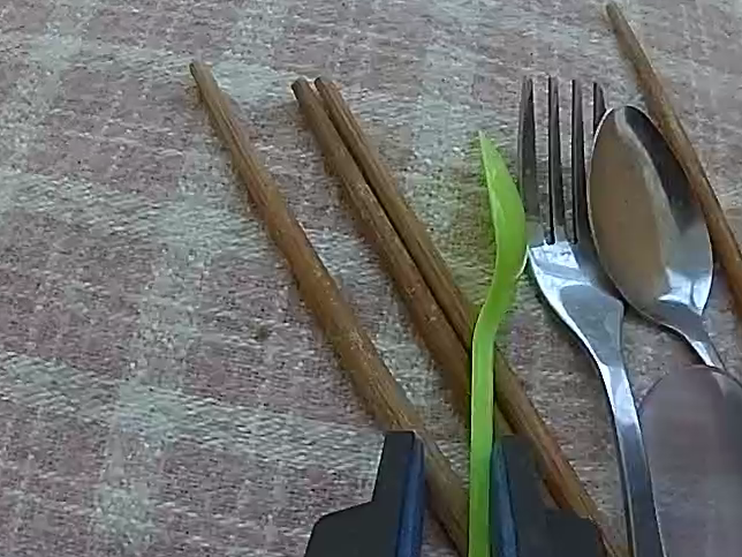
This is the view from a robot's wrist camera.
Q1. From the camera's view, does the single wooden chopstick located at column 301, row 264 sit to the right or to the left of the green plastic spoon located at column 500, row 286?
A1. left

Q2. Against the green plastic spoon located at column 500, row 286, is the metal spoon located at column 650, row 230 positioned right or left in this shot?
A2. right

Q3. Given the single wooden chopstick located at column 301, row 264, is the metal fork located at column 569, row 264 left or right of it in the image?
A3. right

